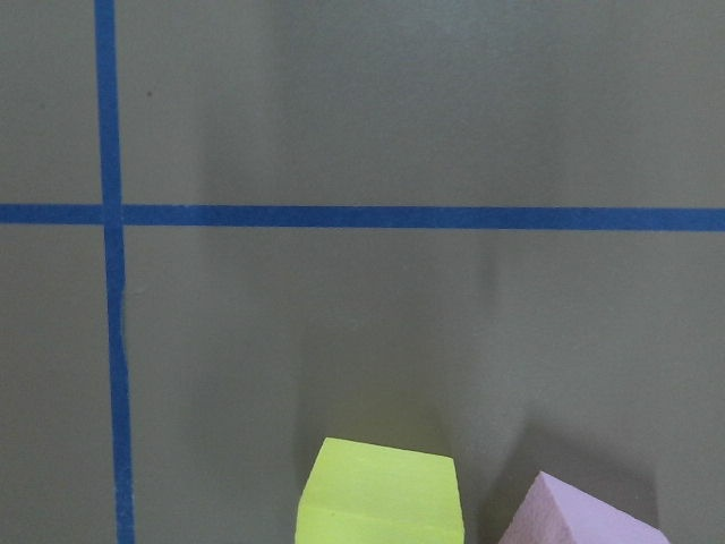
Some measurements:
Input: need distance point (724, 251) to point (620, 298)
In m, please.
Output: 0.05
Input: If I'm looking through this camera, how far away is point (620, 298), in m?
Output: 0.23
Input: please estimate depth for point (466, 455)
In m, please.
Output: 0.25
Input: How far is point (361, 54) from me, looking through this camera, in m?
Output: 0.23
Input: Is point (237, 110) at less than 0.44 metres from the camera?
Output: yep
Input: What's the depth of point (255, 19) in this frame, in m?
Output: 0.23
Input: Depth comparison between point (724, 251) and point (77, 523): which is farther?
Output: point (77, 523)
Input: Please compute the straight-line distance between point (361, 54) and point (466, 455). In m, please.
Output: 0.19
